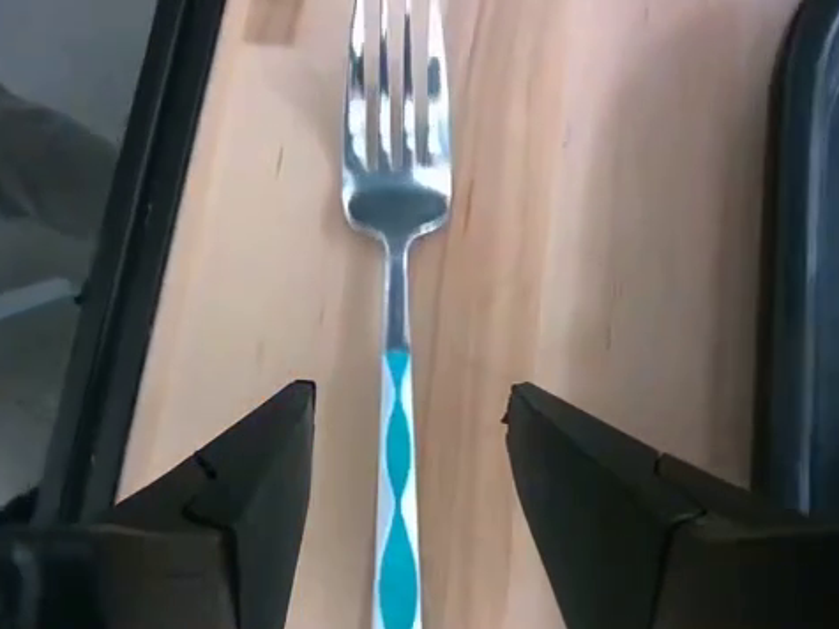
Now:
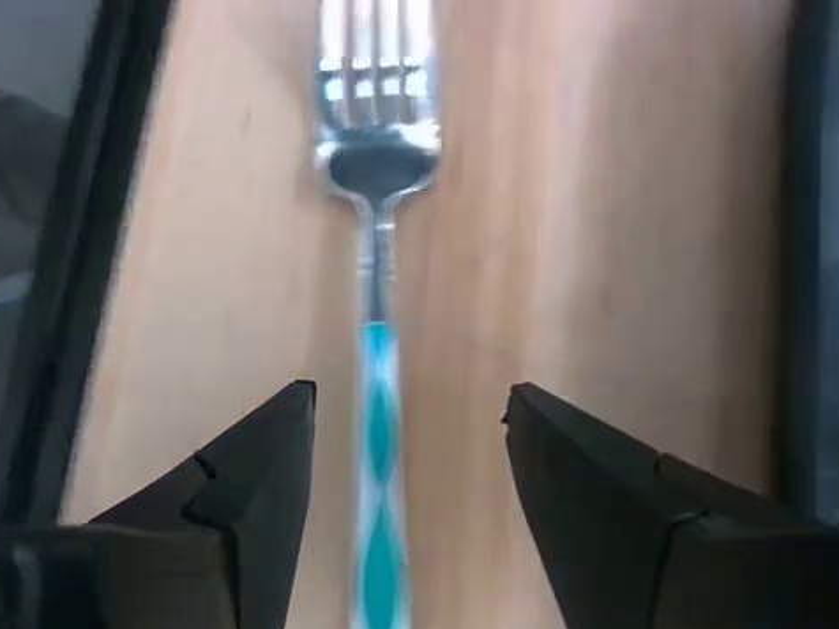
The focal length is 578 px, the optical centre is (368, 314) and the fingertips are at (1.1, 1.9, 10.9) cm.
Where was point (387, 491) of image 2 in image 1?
[401, 501]
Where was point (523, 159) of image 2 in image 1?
[530, 200]
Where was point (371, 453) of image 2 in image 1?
[387, 468]
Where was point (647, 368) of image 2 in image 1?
[644, 392]
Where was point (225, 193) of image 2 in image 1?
[260, 226]
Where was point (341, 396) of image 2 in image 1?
[368, 420]
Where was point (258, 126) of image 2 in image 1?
[289, 164]
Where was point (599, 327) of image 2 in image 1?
[600, 357]
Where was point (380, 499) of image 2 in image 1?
[395, 509]
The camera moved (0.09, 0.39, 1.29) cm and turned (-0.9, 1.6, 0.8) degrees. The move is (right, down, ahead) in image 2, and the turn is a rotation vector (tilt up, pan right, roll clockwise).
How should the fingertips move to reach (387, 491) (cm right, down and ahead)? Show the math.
In image 1: (401, 501)
Lens distortion: small
Without the rotation = (401, 501) rotated by (0.9, -1.6, -0.8) degrees = (387, 490)
Parallax in y = 490 - 491 = -1 px, too small to triangulate
Depth: about 11.1 cm
Right of the camera = (x - centre x) * depth / focal length = (387 - 368) * 11.1 / 578 = 0.4 cm
Down from the camera = (y - centre y) * depth / focal length = (491 - 314) * 11.1 / 578 = 3.4 cm
From the fingertips = (right, down, depth) - fingertips = (0.4, 3.4, 11.1) - (1.1, 1.9, 10.9) = (-0.7, 1.5, 0.2) cm
Would closing now pinch that exact spot? maybe
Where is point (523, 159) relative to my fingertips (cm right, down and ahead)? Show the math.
In image 1: (530, 200)
Lens distortion: small
Without the rotation = (530, 200) rotated by (0.9, -1.6, -0.8) degrees = (512, 189)
Parallax in y = 189 - 159 = 30 px
Pixels from centre = 189 - 314 = -125 px
Depth = (focal length * move down - pixels from centre * move ahead) / parallax = (578 * 0.39 - (-125) * 1.29) / 30 = (225.42 - (-161.25)) / 30 = 386.67 / 30 = 12.9 cm
Right of the camera = (x - centre x) * depth / focal length = (523 - 368) * 12.9 / 578 = 3.5 cm
Down from the camera = (y - centre y) * depth / focal length = (159 - 314) * 12.9 / 578 = -3.5 cm
From the fingertips = (right, down, depth) - fingertips = (3.5, -3.5, 12.9) - (1.1, 1.9, 10.9) = (2.4, -5.4, 2.0) cm
Would closing now pinch that exact spot? no
